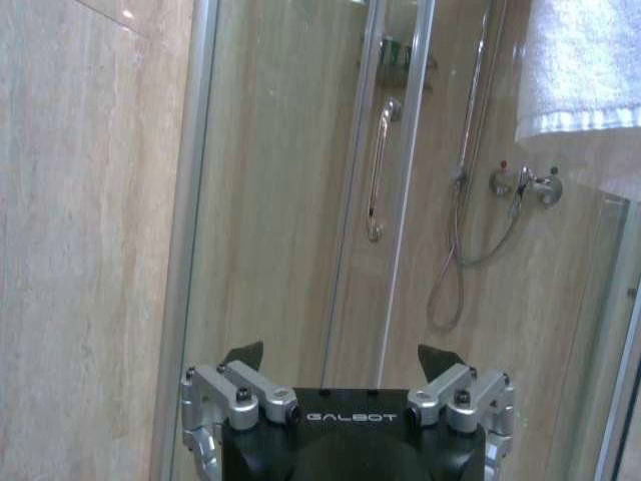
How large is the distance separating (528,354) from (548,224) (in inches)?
12.75

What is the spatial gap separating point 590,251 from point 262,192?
3.297 feet

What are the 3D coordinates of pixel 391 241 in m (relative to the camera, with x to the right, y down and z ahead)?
(0.096, -0.007, 0.489)

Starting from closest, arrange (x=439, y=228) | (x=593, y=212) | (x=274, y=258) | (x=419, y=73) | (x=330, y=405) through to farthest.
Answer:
(x=330, y=405) → (x=419, y=73) → (x=274, y=258) → (x=593, y=212) → (x=439, y=228)

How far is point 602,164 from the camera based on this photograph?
38.0 centimetres

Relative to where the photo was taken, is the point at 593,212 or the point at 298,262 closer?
the point at 298,262

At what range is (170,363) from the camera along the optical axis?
2.271ft

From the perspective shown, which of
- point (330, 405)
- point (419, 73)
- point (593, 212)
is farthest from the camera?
point (593, 212)

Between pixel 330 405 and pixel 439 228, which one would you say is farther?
pixel 439 228

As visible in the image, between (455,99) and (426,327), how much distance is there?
647 mm

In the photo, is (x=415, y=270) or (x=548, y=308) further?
(x=415, y=270)

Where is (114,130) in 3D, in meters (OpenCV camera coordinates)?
(-0.371, -0.153, 0.564)

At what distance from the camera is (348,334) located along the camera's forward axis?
0.51 metres

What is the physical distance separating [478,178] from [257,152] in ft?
2.88

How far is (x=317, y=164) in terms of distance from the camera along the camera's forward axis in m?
0.53

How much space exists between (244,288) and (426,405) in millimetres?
535

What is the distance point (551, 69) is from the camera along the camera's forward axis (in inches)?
14.09

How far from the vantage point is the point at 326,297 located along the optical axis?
0.52 m

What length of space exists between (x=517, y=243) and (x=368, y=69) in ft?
2.84

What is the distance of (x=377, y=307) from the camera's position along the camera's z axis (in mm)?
498

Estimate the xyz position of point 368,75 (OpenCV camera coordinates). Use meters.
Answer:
(0.061, -0.190, 0.480)

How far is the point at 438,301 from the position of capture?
4.024 feet

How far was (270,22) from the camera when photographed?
57.2cm
